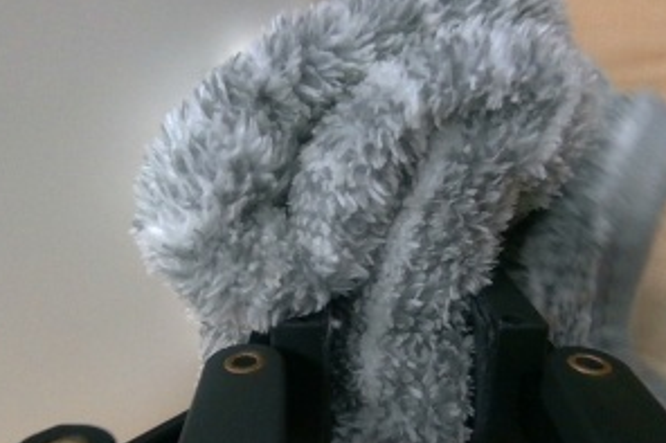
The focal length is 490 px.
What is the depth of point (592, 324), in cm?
9.9
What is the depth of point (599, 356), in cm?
7.4
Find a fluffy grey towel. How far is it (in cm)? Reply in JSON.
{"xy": [415, 118], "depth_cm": 7.6}
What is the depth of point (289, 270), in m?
0.081
